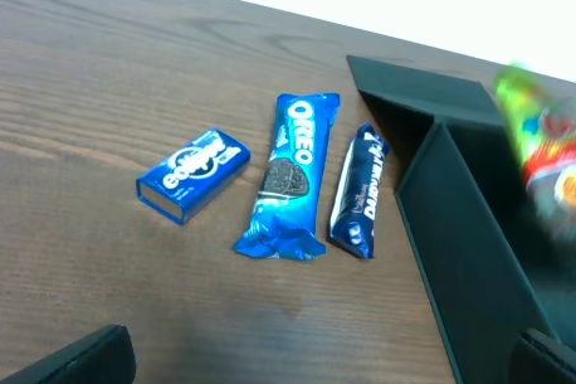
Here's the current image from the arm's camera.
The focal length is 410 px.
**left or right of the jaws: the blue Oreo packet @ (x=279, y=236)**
left

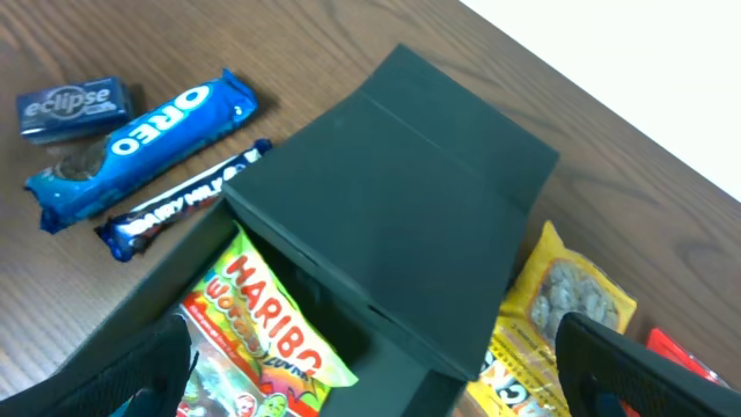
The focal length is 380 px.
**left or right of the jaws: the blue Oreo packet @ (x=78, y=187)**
left

